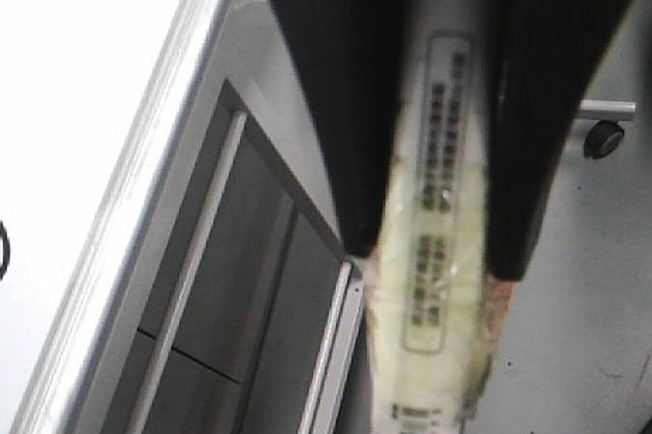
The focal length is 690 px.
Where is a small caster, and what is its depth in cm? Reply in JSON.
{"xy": [604, 138], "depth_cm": 116.3}
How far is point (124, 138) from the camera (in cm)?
32.2
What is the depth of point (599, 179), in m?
1.18
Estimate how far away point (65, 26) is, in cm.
30.7
